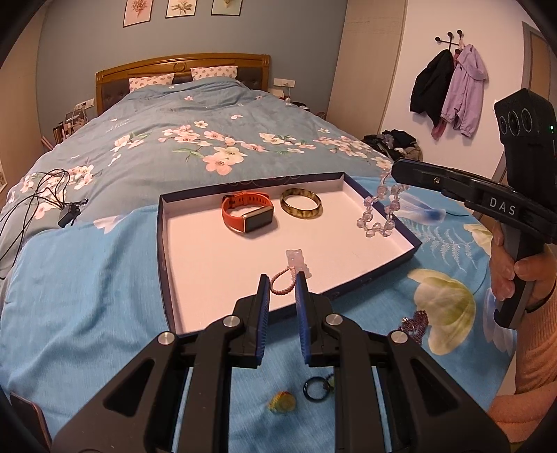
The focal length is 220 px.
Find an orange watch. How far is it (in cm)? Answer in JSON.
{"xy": [248, 216], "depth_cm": 24.0}
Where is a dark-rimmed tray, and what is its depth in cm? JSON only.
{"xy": [166, 279], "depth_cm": 16.6}
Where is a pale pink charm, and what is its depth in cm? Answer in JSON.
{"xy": [297, 264], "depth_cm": 13.8}
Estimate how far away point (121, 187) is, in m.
0.372
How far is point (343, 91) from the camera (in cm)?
206.7
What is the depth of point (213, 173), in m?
0.464
